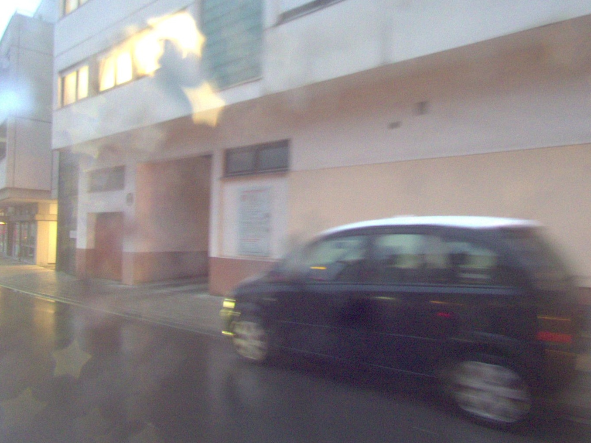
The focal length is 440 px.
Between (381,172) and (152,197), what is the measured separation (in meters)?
7.87

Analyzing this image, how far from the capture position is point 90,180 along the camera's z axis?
47.4 feet

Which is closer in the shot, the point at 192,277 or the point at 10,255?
the point at 192,277

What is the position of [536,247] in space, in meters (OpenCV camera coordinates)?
(1.83, 0.19, 3.35)

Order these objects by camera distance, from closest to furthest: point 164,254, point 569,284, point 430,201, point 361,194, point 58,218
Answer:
point 569,284
point 430,201
point 361,194
point 164,254
point 58,218

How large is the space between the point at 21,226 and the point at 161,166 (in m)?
15.7

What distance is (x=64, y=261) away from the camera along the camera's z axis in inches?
701

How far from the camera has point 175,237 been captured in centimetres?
1366

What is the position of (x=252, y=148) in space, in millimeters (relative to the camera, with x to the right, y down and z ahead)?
(-960, -1598, 9713)

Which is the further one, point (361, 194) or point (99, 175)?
point (99, 175)

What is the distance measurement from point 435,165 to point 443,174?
0.19 metres

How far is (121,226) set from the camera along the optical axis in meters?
13.4

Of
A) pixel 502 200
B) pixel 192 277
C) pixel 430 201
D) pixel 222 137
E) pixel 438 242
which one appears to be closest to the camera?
pixel 438 242

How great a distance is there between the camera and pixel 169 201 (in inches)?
530

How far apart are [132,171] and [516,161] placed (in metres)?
10.2

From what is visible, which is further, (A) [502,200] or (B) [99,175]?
(B) [99,175]

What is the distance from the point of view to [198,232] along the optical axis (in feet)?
47.0

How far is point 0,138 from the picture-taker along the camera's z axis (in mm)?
22708

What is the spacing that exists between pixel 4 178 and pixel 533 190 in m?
20.3

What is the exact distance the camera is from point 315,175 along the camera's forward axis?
8559mm

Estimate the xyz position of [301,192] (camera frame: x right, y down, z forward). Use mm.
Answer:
(109, -569, 8733)

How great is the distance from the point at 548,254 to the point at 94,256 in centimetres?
1426

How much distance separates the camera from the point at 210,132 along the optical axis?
10.5 m
